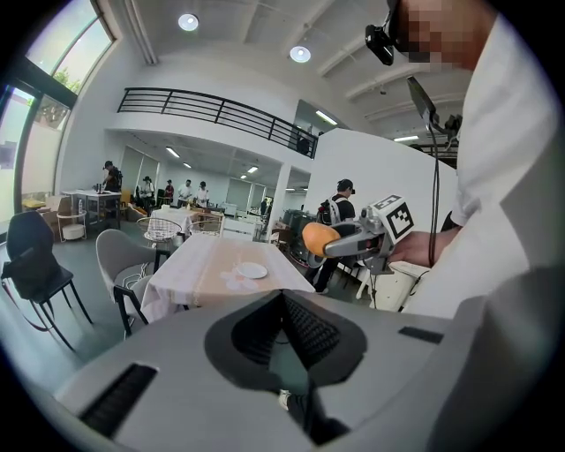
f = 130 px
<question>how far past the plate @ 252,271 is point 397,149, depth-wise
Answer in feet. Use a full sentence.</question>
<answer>Along the viewing axis, point 397,149 lies beyond the plate @ 252,271 by 3.9 ft.</answer>
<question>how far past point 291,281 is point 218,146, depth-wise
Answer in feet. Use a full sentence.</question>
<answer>Along the viewing axis, point 218,146 lies beyond point 291,281 by 9.2 ft.</answer>
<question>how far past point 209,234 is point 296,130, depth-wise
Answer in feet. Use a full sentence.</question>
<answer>Along the viewing axis, point 296,130 lies beyond point 209,234 by 6.5 ft.</answer>
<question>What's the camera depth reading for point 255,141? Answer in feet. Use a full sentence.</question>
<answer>Point 255,141 sits 10.3 ft from the camera.</answer>
